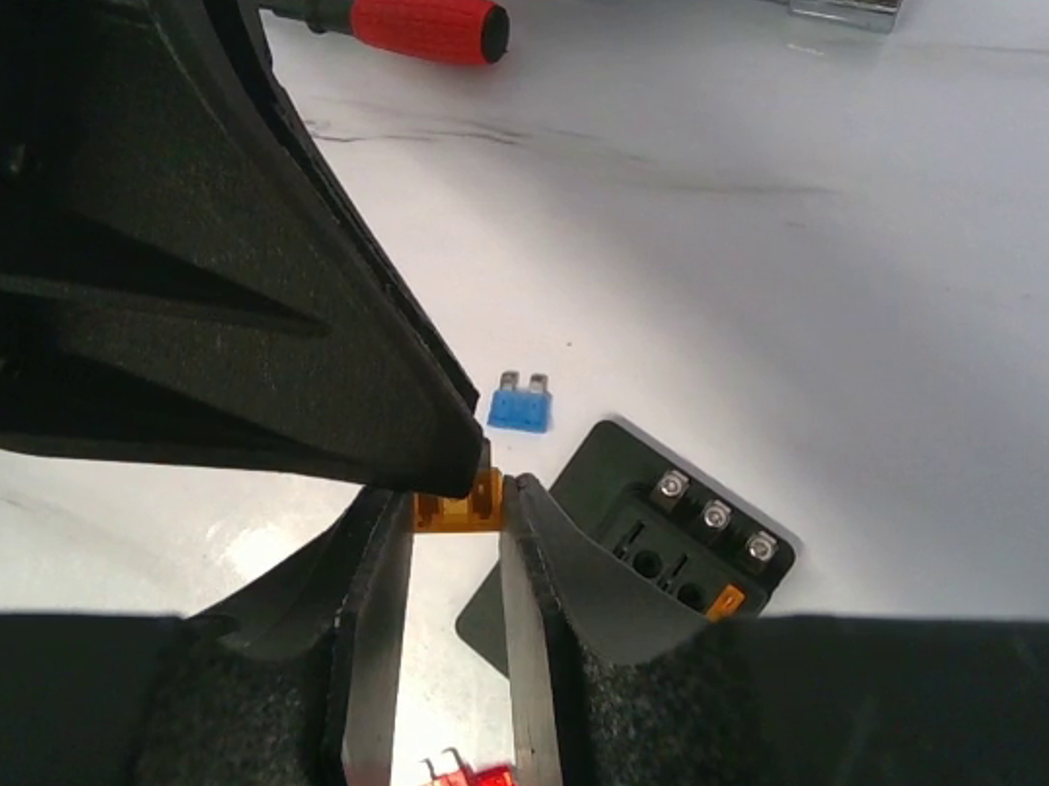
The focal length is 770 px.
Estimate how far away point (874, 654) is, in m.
0.03
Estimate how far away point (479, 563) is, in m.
0.25
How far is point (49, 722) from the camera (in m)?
0.03
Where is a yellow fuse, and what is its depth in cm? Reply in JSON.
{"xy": [475, 512], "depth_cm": 14.9}
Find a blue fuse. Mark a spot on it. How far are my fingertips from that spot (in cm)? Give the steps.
Where the fingertips would meet: pixel (441, 488), depth: about 14.9 cm
Blue fuse: pixel (518, 409), depth: about 25.1 cm
Ahead = object depth - fingertip depth = 25.1 - 14.9 = 10.2 cm
Right of the fingertips: about 2.1 cm
Down from the fingertips: about -1.4 cm
Distance = sqrt(ahead^2 + right^2 + down^2) = sqrt(10.2^2 + 2.1^2 + (-1.4)^2) = 10.5 cm
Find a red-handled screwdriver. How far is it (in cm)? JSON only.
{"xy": [436, 26], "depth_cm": 25.8}
